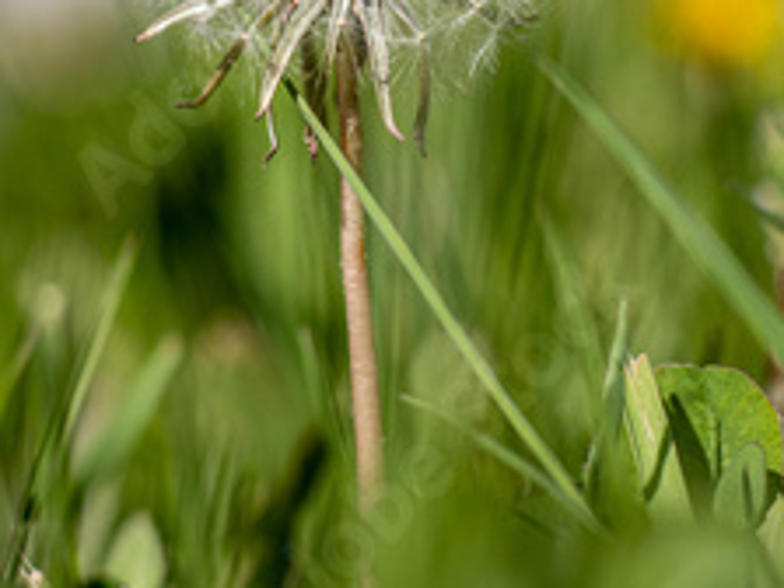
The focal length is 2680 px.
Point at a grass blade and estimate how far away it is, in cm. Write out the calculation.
Location: (453, 327)
Opposite edges: (295, 92), (593, 526)
Span in the image = √((593 - 295)² + (526 - 92)²) = 526 px
Physical span ≈ 5.8 cm
Depth = focal length · physical span / span in the image = 2680 · 5.8 / 526 = 29.6 cm
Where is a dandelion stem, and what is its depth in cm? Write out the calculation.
Location: (358, 295)
Opposite edges: (344, 50), (369, 509)
Span in the image = √((369 - 344)² + (509 - 50)²) = 460 px
Physical span ≈ 5.0 cm
Depth = focal length · physical span / span in the image = 2680 · 5.0 / 460 = 29.1 cm
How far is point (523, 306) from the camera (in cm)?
39.0
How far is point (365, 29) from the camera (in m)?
0.285
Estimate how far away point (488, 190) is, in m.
0.402
